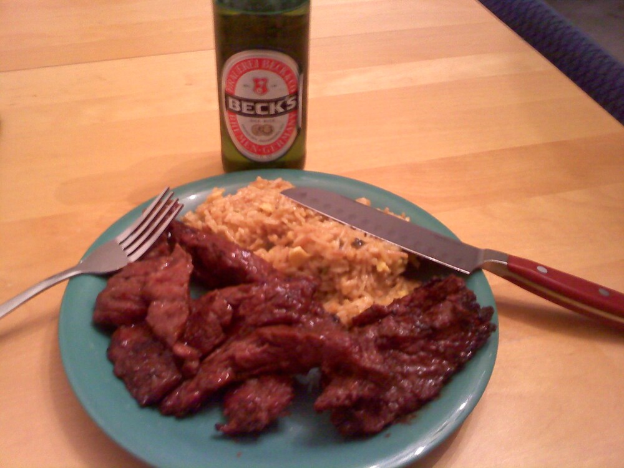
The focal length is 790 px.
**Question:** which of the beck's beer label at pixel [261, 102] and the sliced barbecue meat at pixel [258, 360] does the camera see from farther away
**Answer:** The beck's beer label

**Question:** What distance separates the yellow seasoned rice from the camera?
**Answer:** 505 mm

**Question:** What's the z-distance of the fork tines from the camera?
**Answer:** 512 mm

